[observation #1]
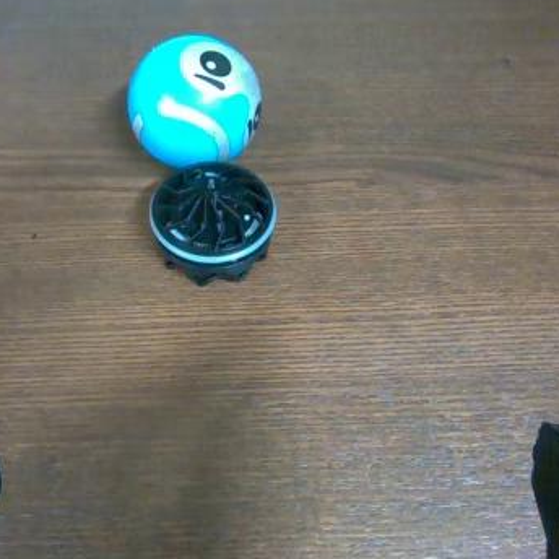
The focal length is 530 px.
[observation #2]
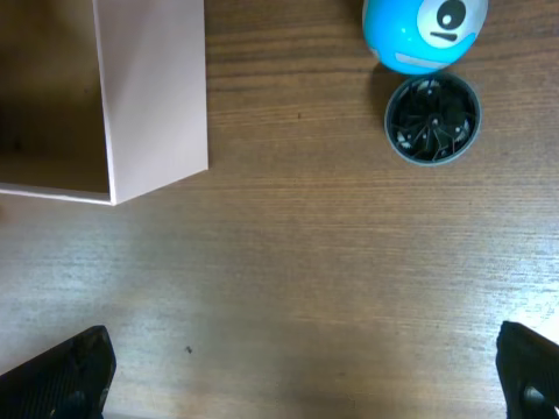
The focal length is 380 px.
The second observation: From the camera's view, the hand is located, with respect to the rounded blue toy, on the left.
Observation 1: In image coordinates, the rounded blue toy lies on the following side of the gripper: left.
